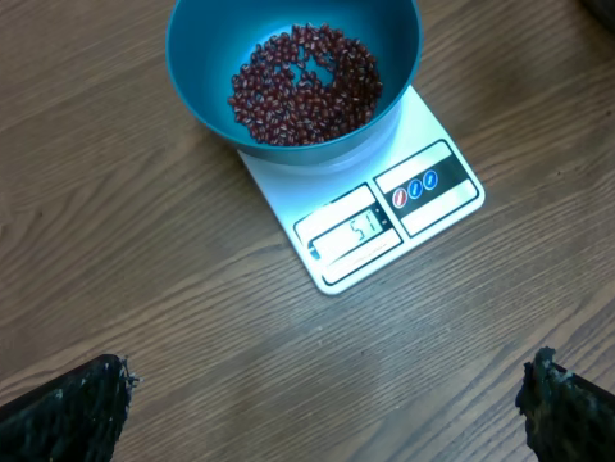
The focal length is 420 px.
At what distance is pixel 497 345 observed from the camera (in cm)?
30.6

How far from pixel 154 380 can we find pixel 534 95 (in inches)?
15.59

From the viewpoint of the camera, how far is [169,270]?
1.126 feet

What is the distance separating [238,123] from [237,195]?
0.200ft

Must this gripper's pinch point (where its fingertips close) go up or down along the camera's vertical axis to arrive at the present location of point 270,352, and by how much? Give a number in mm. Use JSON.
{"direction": "down", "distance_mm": 58}

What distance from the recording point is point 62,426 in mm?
77

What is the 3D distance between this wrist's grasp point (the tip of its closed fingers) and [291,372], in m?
0.231

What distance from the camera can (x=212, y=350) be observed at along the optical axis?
0.323 m

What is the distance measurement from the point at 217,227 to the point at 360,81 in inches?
6.47

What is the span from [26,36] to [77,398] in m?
0.467

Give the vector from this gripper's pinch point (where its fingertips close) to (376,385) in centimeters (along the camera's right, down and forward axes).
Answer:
(4.7, 8.1, 21.1)

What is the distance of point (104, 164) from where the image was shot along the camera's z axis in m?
0.374

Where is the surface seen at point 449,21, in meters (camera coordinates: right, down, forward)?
(0.134, -0.198, 0.385)

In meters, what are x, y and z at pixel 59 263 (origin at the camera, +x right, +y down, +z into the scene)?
(-0.204, 0.027, 0.352)

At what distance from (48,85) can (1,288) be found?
19.1cm

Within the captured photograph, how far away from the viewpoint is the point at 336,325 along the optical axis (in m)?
0.320

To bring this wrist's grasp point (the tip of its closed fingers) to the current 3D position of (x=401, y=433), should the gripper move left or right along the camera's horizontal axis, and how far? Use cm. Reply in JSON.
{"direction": "right", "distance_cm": 6.4}

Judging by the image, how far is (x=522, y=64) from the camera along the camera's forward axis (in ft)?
1.201

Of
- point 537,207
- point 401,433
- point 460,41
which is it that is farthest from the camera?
point 460,41

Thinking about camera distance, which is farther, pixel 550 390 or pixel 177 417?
pixel 177 417

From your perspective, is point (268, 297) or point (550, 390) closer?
point (550, 390)

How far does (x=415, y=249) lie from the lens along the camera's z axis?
330 millimetres

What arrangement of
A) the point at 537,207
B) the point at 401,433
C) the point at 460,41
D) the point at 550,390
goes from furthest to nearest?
1. the point at 460,41
2. the point at 537,207
3. the point at 401,433
4. the point at 550,390

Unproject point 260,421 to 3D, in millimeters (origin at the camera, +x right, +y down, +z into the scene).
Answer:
(-34, 140, 307)

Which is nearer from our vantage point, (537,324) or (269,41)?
(537,324)

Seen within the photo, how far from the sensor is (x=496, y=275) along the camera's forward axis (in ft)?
1.047

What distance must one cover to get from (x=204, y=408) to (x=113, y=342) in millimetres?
89
